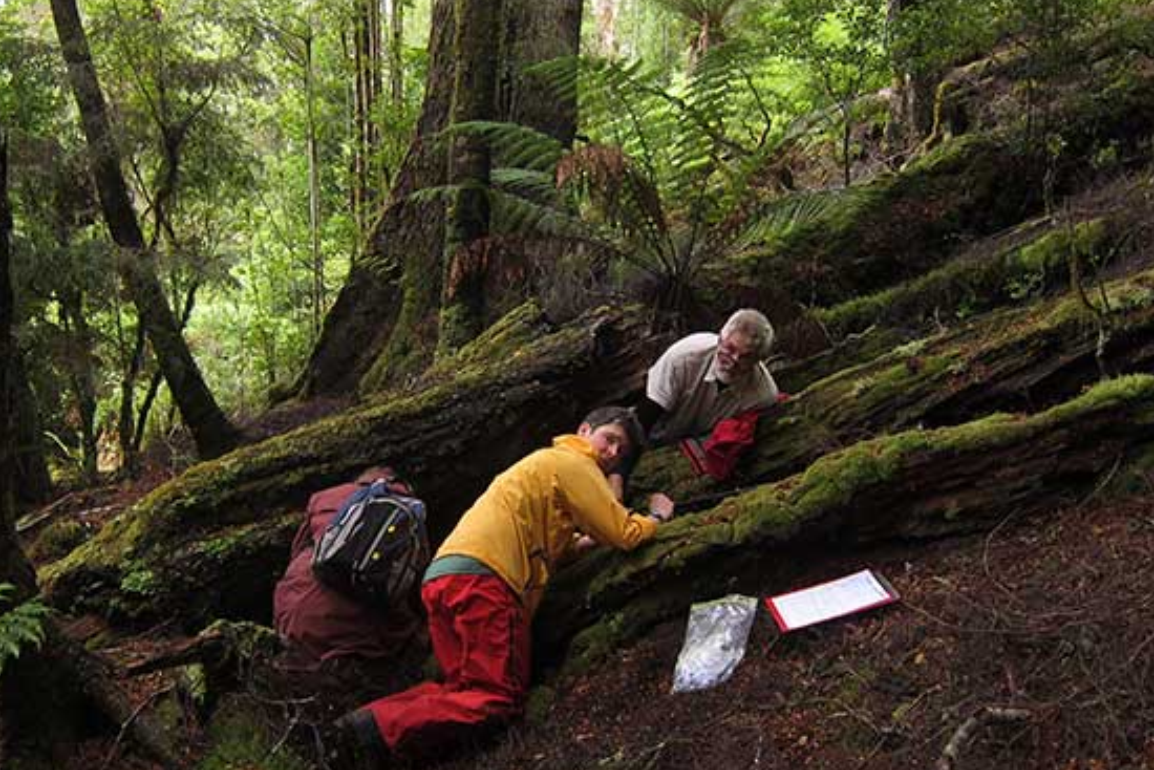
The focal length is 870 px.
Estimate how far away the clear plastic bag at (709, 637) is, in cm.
299.6
